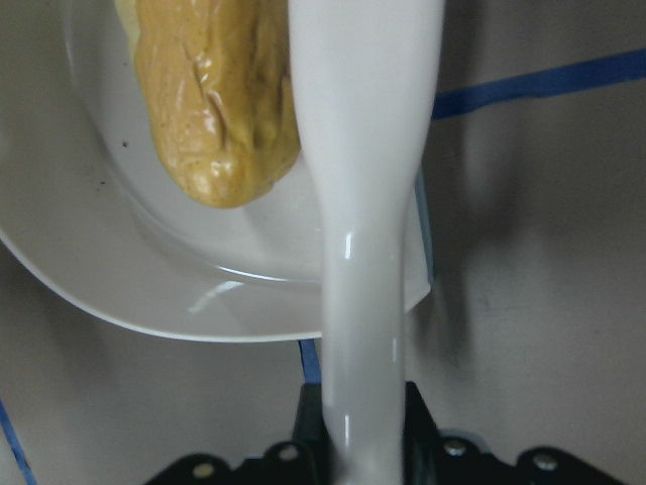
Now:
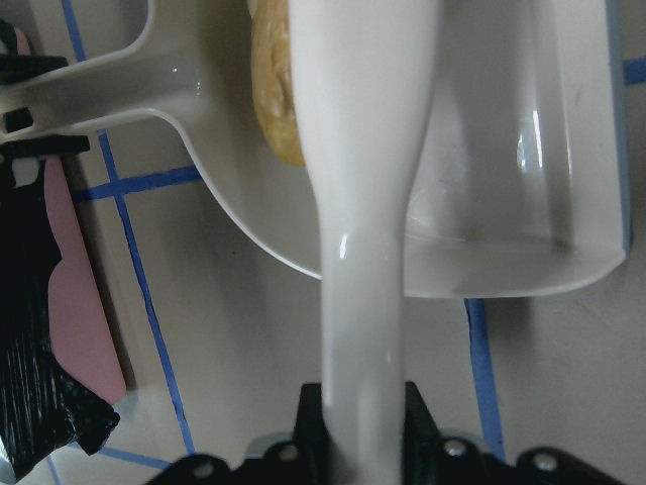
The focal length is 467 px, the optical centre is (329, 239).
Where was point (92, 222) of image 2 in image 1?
out of view
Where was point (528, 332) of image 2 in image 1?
hidden
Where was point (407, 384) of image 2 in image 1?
on the gripper
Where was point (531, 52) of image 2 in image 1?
hidden
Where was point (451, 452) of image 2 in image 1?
on the gripper
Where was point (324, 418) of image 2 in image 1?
on the gripper
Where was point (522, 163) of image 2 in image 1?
hidden
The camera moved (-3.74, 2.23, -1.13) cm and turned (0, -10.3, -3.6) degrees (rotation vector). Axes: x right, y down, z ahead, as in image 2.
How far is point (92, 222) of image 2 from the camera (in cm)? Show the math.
Same point in image 1: out of view, so can't triangulate
Depth ~ 36.6 cm
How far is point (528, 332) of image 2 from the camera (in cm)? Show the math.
Same point in image 1: hidden, so can't triangulate
Depth ~ 23.1 cm
